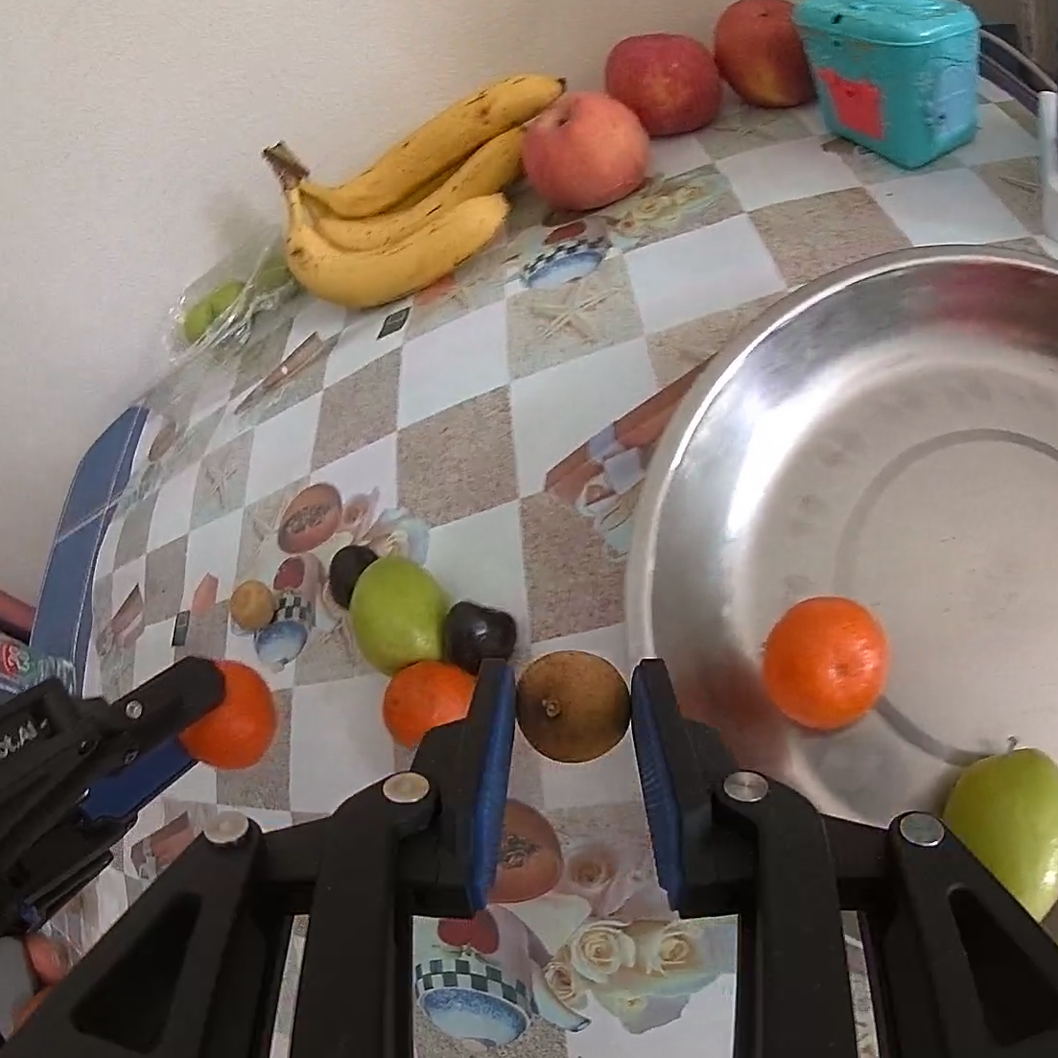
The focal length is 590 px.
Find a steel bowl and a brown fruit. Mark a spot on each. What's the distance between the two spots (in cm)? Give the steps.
Steel bowl: at (976, 444), depth ≈ 17.0 cm
Brown fruit: at (571, 695), depth ≈ 11.7 cm
Offset in the image plane ≈ 15.8 cm
Depth offset = 17.0 - 11.7 = 5.3 cm
Total distance = sqrt(offset in the image plane^2 + depth offset^2) = sqrt(15.8^2 + 5.3^2) = 16.7 cm
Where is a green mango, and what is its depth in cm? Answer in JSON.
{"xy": [1008, 808], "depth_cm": 10.0}
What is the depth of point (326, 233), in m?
0.360
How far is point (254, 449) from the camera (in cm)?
35.8
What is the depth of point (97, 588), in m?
0.412
